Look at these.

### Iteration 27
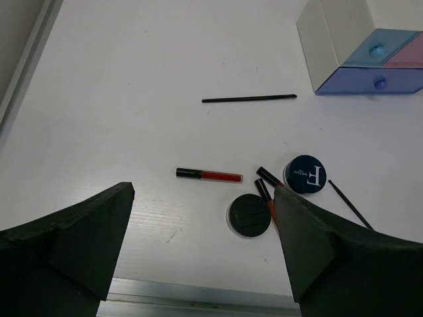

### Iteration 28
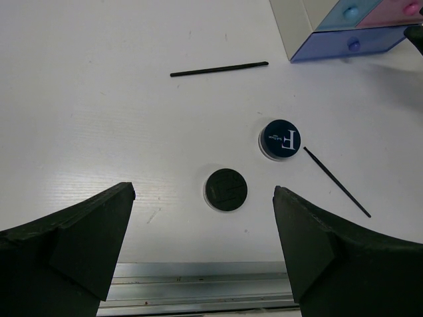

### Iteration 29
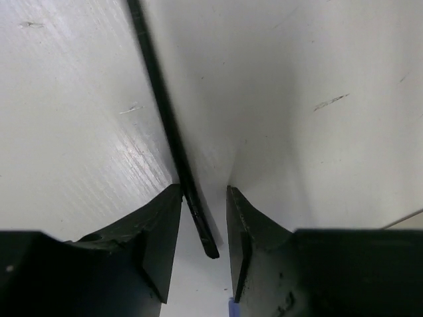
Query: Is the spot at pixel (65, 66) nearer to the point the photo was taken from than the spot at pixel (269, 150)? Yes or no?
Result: yes
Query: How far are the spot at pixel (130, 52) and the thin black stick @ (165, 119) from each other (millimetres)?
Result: It's about 34mm.
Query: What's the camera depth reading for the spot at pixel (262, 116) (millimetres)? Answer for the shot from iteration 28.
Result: That's 443mm.
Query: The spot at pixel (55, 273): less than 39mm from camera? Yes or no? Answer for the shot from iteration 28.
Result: no
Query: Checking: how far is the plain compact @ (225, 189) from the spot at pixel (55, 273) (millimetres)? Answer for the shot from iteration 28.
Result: My estimate is 305mm.
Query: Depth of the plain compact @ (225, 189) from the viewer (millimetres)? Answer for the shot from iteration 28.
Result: Estimated at 375mm.
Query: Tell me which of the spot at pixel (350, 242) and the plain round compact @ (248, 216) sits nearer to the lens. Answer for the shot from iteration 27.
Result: The spot at pixel (350, 242), it seems.
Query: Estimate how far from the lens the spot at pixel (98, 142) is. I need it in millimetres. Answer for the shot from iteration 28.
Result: It's 382mm away.
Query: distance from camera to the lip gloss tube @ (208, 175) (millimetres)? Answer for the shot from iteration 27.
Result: The camera is 404mm from the lip gloss tube @ (208, 175).
